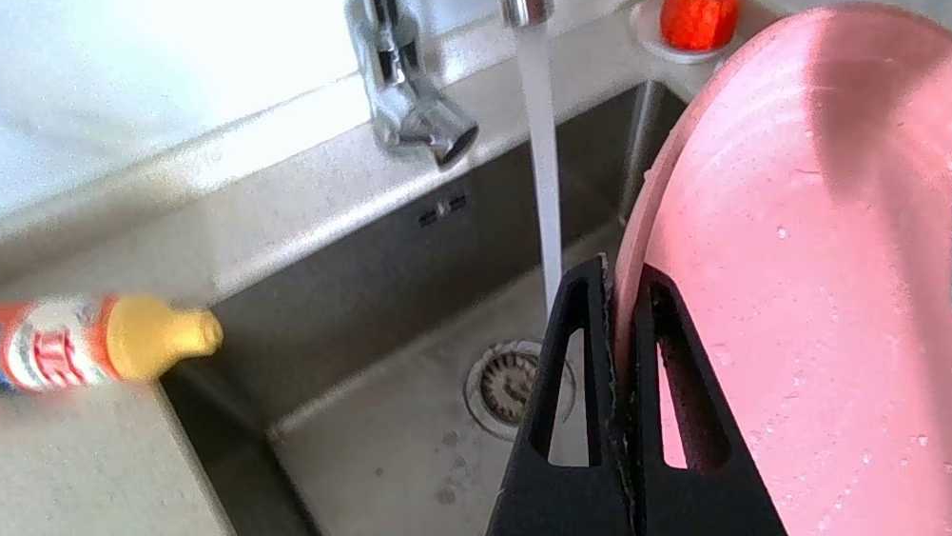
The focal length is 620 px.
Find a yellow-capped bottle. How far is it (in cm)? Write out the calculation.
Position in the image: (50, 344)
Edges: (74, 297), (82, 384)
Size in the image = sqrt((82 - 74)^2 + (384 - 297)^2) = 87 px
Physical size ≈ 5.0 cm
Distance from the camera = focal length * physical size / size in the image = 620 * 5.0 / 87 = 35.6 cm
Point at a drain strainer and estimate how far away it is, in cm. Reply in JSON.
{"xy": [498, 387], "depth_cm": 62.7}
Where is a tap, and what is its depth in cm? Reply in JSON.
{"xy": [422, 120], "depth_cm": 41.0}
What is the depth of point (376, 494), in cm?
56.9
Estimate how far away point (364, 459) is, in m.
0.579
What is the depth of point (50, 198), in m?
0.394
